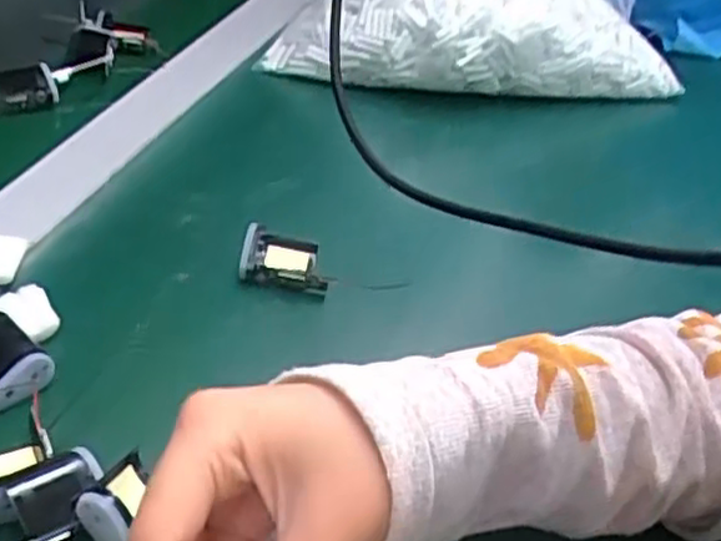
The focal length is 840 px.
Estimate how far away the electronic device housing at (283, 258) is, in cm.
49.5
